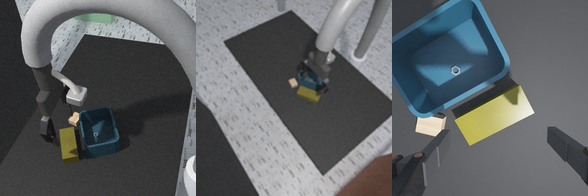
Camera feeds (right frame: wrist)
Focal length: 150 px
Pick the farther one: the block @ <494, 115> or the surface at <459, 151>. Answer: The surface at <459, 151>
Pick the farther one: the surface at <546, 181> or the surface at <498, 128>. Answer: The surface at <546, 181>
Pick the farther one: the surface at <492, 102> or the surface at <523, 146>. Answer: The surface at <523, 146>
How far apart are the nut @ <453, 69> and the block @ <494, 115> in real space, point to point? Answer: 9.3 cm
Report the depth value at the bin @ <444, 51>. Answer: 22.2 cm
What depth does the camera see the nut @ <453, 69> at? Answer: 22.1 cm
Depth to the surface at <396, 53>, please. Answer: 19.3 cm
